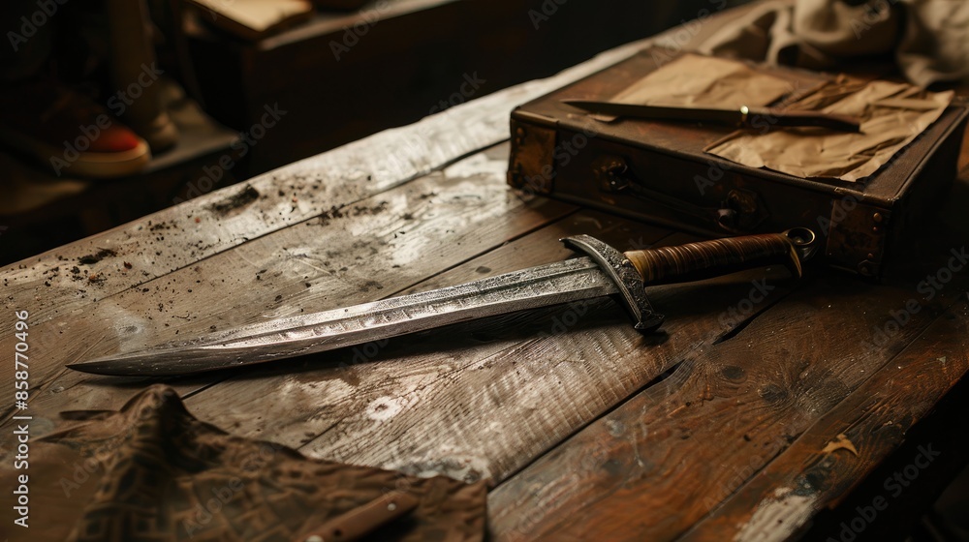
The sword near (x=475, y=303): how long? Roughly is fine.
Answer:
Probably 55 cm.
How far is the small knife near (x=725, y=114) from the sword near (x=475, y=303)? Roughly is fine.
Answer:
Roughly 30 cm in a straight line.
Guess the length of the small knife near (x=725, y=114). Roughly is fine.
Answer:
I'd put the small knife near (x=725, y=114) at 25 cm.
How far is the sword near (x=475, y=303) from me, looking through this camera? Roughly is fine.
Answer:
Close to 91 cm.
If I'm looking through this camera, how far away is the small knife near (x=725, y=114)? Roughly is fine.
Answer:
It's roughly 106 cm from the lens.
